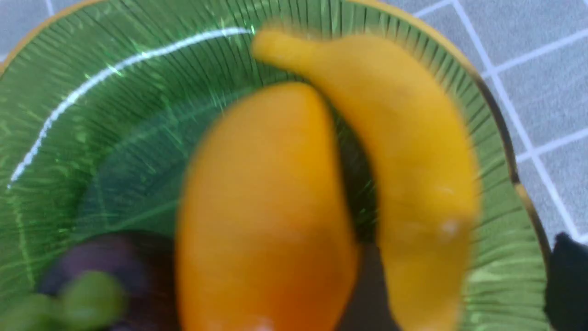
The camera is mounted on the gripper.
Quick one: depth of the surface at (46, 191), in cm? Just the number.
Answer: 20.4
So how far is the surface at (46, 191) from the surface at (550, 70), in cm? Just the number.
Answer: 24.0
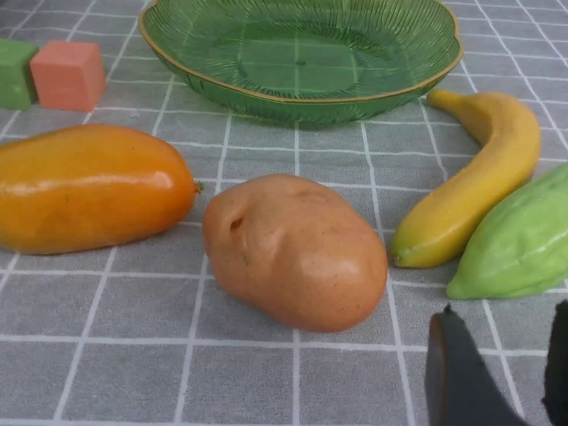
Quick one: depth of the potato at (293, 251), in cm? Just the number.
Answer: 21.9
So how far is the green vegetable at (544, 227) from the potato at (293, 251), in cm? Just the number.
Answer: 12.7
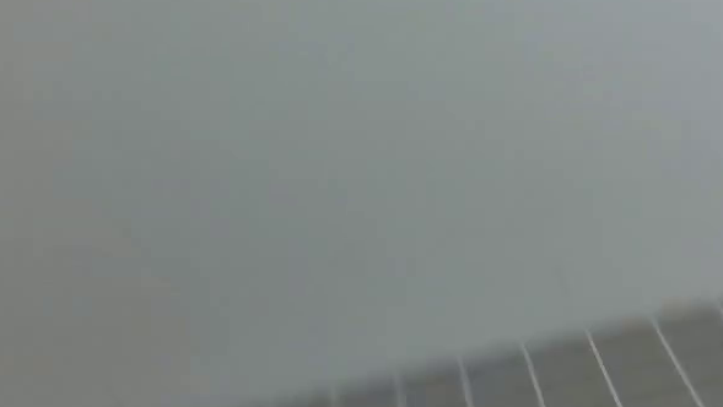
Quick one: depth of the surface at (597, 12), in cm? Just the number.
Answer: 69.7
So how far is the surface at (48, 185) from the surface at (242, 305), in cm? Just the number.
Answer: 15.3
